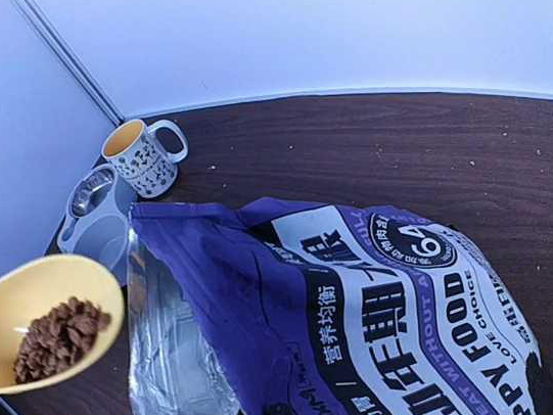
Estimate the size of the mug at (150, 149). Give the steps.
Real size ~ 12.4 cm
Edge pixels: (123, 177), (176, 124)
Size in the image = sqrt((176 - 123)**2 + (177 - 124)**2) = 75 px
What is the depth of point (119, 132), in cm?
55.1
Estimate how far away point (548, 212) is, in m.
0.331
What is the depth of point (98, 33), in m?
0.619
